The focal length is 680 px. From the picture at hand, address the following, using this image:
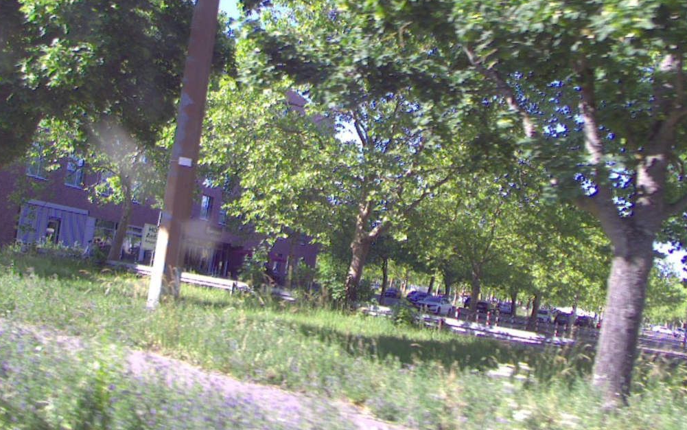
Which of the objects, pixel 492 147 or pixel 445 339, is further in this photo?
pixel 445 339

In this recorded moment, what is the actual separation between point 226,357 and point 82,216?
40.0 metres

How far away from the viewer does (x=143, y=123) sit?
13.9 metres

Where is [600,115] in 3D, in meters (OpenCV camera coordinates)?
(3.16, -1.17, 8.82)

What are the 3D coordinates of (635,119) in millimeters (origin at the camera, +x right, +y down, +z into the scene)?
(3616, -1129, 8901)

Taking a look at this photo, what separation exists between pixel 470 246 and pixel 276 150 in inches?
577

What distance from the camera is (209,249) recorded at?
203ft

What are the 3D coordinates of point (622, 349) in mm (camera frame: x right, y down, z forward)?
(2993, 1409, 7591)

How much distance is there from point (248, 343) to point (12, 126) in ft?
23.6

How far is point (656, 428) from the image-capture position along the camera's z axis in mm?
7196

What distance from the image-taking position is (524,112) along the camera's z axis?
855cm

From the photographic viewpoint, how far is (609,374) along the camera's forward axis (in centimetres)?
760

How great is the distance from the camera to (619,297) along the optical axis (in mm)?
7706

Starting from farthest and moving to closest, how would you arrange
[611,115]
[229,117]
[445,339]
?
[229,117] > [445,339] > [611,115]

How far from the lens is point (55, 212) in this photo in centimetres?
4196

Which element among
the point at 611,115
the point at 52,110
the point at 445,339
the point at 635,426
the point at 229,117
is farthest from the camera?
the point at 229,117

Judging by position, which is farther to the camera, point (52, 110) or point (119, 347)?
point (52, 110)

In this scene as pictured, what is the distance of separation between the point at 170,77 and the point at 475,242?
862 inches

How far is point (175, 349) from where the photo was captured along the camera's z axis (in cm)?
880

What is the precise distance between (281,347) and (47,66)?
4.87 m

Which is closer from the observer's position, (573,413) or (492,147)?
(573,413)

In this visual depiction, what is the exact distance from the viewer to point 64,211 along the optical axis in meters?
42.7

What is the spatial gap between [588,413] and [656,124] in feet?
10.3
